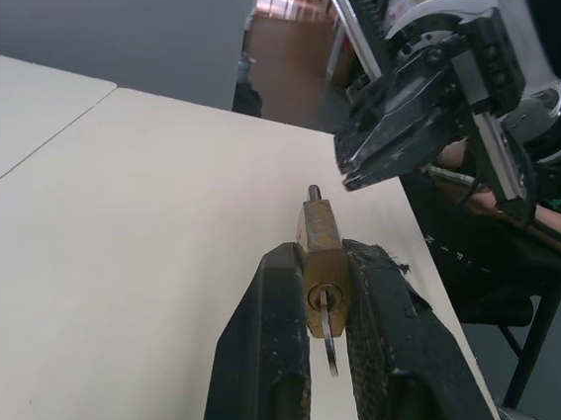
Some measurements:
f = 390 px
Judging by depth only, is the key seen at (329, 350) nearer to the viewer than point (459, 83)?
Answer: yep
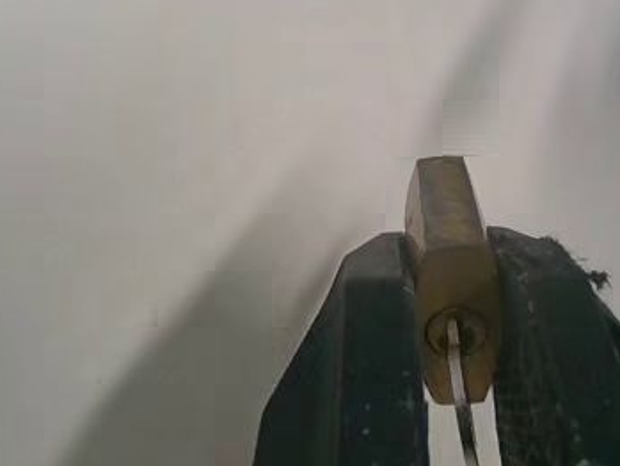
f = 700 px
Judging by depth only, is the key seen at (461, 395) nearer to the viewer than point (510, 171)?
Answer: yep
